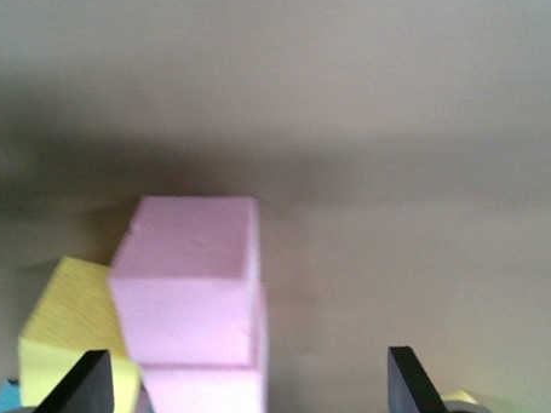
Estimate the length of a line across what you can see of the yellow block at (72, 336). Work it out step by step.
Physical span ≈ 5.1 cm
Endpoints: (25, 326), (124, 347)
Apparent span = √((124 - 25)² + (347 - 326)²) = 101 px
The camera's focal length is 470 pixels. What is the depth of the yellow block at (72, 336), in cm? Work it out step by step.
Distance from the camera = focal length × physical span / apparent span = 470 × 5.1 / 101 = 23.7 cm
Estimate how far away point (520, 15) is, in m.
0.198
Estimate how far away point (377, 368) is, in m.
0.339
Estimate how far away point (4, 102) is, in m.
0.224
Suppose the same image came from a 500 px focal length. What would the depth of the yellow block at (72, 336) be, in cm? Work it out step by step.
Distance from the camera = focal length × physical span / apparent span = 500 × 5.1 / 101 = 25.2 cm
